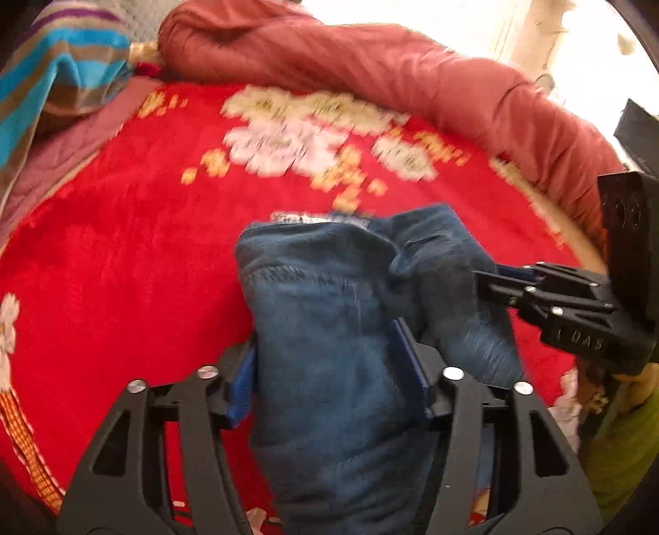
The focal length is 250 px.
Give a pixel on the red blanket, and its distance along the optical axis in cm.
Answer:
[124, 255], 15.8 cm

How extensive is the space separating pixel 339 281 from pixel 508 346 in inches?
4.11

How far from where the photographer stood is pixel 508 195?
0.38 m

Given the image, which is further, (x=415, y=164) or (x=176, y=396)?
(x=415, y=164)

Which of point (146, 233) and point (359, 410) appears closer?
point (359, 410)

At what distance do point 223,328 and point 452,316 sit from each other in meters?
0.14

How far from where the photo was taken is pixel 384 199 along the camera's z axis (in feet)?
0.88

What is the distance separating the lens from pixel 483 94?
1.407ft

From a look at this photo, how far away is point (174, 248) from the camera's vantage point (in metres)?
0.17

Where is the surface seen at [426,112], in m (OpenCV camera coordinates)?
(0.215, -0.334, 0.458)

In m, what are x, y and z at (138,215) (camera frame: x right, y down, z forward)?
(-0.177, -0.045, 0.185)

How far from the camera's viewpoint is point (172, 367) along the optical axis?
0.399 ft

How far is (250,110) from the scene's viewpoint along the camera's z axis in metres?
0.35

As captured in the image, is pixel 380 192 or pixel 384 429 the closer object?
pixel 384 429

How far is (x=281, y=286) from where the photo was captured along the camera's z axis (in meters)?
0.12

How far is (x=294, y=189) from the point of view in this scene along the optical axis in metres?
0.24

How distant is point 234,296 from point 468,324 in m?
0.14

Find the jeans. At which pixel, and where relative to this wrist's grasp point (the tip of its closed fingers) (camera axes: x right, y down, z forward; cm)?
(330,313), offset (0.1, -1.1, -1.1)

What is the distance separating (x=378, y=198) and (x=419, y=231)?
0.366 feet

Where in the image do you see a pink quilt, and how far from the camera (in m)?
[412, 74], 0.416 m
